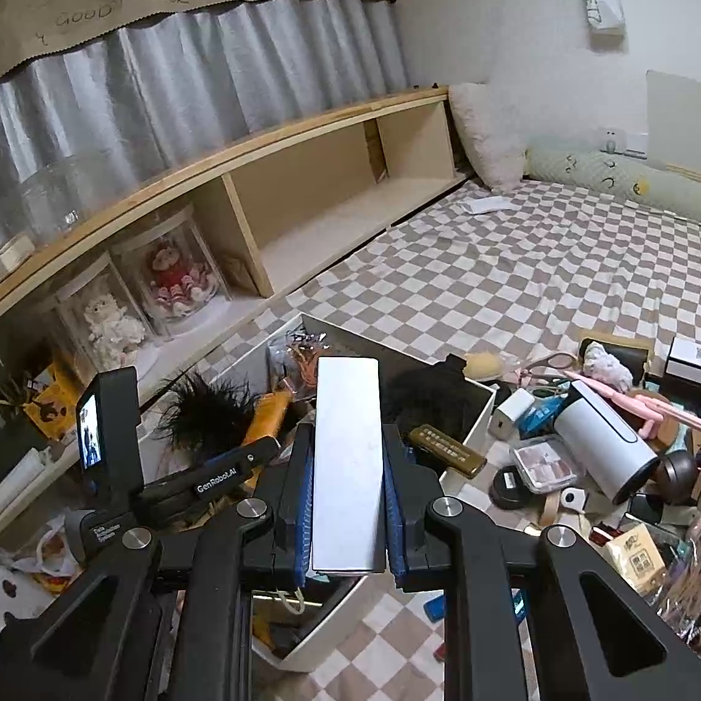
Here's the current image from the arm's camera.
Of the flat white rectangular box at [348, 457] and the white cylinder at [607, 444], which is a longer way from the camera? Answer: white cylinder
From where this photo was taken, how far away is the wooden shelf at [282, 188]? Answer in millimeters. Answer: 913
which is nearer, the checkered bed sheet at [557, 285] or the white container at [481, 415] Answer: white container
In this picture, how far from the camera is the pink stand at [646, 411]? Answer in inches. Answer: 11.7
